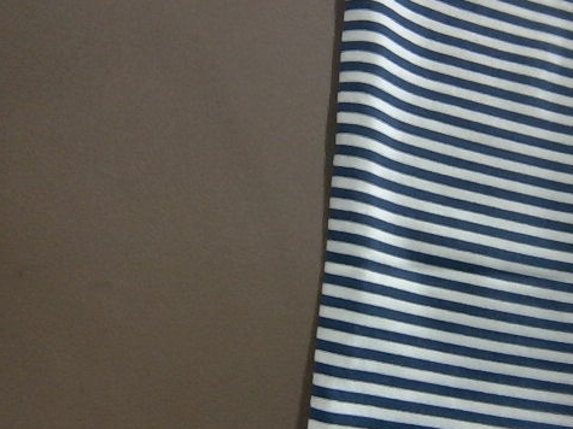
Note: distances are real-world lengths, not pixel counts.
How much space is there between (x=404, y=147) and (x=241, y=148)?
0.161 ft

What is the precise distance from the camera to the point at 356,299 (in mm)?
163

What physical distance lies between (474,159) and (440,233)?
0.085 feet

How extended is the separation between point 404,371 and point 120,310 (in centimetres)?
8.3

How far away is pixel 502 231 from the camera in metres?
0.170

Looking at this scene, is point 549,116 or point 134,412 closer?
point 134,412

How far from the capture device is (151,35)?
6.54 inches

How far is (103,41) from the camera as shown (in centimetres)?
16.4

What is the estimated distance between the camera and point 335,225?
0.164m

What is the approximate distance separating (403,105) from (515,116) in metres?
0.037

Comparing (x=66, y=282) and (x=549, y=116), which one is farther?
(x=549, y=116)

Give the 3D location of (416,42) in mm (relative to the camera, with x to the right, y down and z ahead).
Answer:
(41, -53, 174)

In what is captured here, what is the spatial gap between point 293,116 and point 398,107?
0.032 metres

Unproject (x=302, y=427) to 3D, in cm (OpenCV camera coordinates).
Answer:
(0.5, 6.1, 16.0)

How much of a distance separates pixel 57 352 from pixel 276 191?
0.247 feet

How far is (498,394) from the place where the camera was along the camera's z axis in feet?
0.541

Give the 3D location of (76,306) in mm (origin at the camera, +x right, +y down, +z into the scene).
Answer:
(-58, 25, 156)

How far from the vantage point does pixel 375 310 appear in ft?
0.535

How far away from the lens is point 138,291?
158 mm

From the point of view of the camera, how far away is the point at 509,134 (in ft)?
0.573
